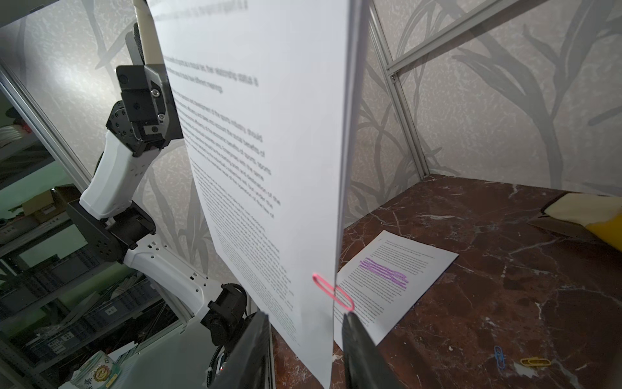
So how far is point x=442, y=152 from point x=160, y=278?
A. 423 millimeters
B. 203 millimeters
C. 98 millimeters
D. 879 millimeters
D
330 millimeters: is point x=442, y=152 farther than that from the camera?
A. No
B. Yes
B
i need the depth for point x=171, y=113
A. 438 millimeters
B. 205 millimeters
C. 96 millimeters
B
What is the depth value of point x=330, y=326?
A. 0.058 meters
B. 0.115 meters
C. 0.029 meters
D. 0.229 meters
B
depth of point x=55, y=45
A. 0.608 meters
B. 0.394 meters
A
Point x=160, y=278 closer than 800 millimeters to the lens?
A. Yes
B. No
A
